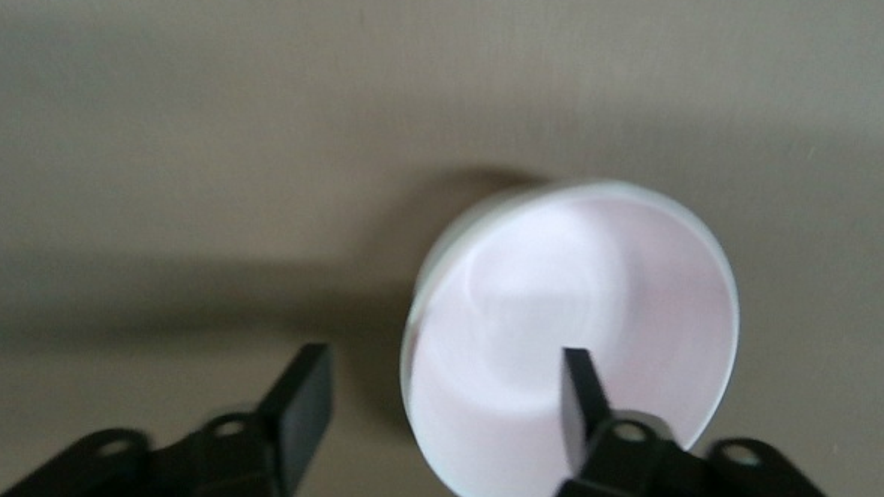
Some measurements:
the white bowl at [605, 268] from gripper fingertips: 0.09 m.
